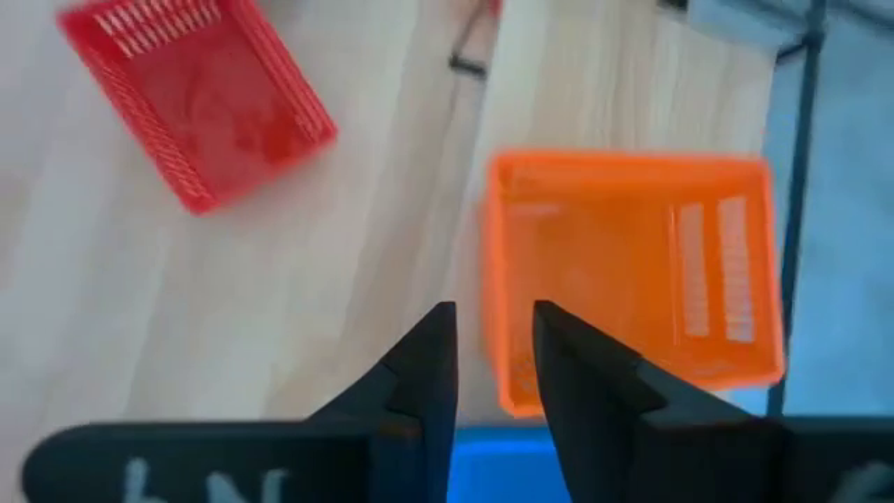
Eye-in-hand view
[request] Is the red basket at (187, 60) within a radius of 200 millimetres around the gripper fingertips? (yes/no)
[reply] no
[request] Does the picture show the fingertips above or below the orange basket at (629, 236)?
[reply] below
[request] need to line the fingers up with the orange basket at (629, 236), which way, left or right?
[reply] right
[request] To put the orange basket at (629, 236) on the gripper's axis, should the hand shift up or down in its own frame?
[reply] down
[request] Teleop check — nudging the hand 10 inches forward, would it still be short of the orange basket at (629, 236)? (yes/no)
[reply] no
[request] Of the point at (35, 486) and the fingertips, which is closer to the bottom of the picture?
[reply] the point at (35, 486)
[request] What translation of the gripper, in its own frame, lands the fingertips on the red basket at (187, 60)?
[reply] left by 215 millimetres; up by 73 millimetres; forward by 285 millimetres
